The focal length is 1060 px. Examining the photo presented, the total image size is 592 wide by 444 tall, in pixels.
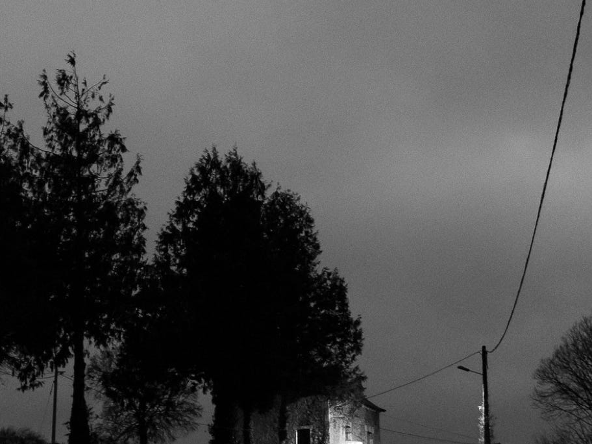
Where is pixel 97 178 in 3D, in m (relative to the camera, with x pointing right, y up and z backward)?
(-8.44, 1.84, -44.95)

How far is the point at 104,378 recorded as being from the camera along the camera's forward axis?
188 ft

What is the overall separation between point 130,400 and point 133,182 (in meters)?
21.3

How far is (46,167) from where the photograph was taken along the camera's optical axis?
43904 millimetres

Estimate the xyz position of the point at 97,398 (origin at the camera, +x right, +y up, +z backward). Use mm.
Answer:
(-13227, -11766, -69784)

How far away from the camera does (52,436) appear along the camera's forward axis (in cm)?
4169

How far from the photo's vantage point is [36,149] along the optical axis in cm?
4412

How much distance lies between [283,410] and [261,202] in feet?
35.2

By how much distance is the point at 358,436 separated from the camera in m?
71.0

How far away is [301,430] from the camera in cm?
6380

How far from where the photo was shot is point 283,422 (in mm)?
54395

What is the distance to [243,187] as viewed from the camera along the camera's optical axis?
54.7 m

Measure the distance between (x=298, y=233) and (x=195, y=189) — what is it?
19.2 feet

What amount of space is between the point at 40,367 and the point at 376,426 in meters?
40.9

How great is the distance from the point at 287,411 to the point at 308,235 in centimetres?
929

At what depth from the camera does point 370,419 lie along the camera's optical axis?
7745 cm

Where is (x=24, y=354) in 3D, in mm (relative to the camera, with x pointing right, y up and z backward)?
(-11101, -5436, -42876)
